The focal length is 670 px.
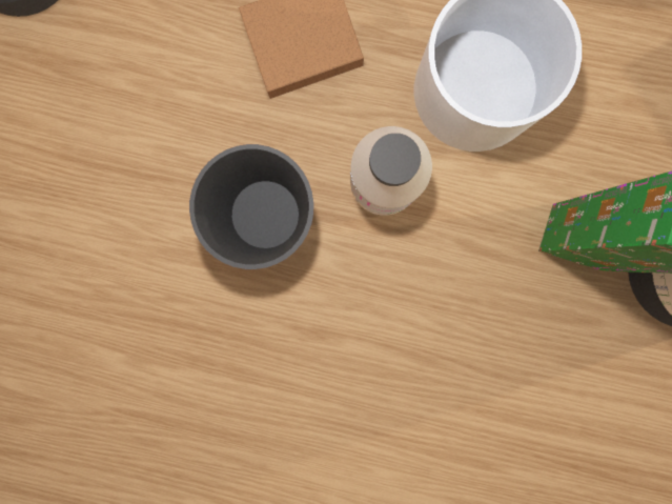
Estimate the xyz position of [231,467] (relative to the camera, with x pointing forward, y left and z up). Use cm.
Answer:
(50.4, 7.8, -16.2)

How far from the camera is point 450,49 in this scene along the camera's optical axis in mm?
502

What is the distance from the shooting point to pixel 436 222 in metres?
0.505

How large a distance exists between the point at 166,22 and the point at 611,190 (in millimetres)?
341

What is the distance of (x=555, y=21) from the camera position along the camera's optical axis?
431 mm

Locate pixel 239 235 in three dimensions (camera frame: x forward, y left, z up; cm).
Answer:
(50.3, 7.3, 1.3)

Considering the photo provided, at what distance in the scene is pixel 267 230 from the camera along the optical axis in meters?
0.502

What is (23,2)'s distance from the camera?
0.486m

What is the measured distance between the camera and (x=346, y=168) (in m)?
0.506

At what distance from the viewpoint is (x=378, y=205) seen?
0.435m

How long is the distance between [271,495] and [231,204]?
0.220 metres

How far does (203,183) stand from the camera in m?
0.435

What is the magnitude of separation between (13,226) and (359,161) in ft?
0.918

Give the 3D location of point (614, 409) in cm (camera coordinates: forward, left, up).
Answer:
(50.1, -20.4, -11.6)

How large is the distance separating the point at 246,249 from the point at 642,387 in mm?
306

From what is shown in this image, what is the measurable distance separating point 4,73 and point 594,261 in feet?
1.495

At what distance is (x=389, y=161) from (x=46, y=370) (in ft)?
1.022

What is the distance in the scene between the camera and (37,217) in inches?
20.05
